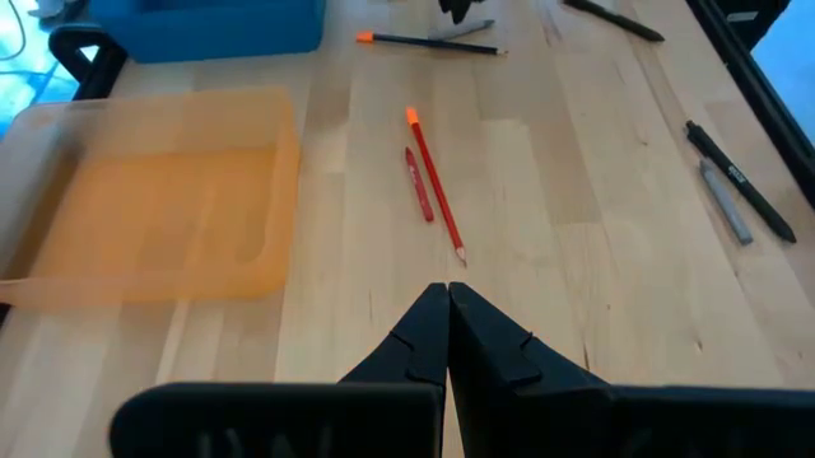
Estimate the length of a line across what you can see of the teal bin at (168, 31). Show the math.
Actual span ≈ 24.7 cm
Edges: (106, 31), (321, 31)
Span in the image = 321 − 106 = 215 px
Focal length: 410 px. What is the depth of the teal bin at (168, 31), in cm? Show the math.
Depth = focal length × actual span ÷ span in the image = 410 × 24.7 ÷ 215 = 47.1 cm
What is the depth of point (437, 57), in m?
0.488
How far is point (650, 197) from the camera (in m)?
0.379
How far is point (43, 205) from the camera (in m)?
0.398
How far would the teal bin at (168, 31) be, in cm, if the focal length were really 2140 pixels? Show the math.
Depth = focal length × actual span ÷ span in the image = 2140 × 24.7 ÷ 215 = 245.9 cm
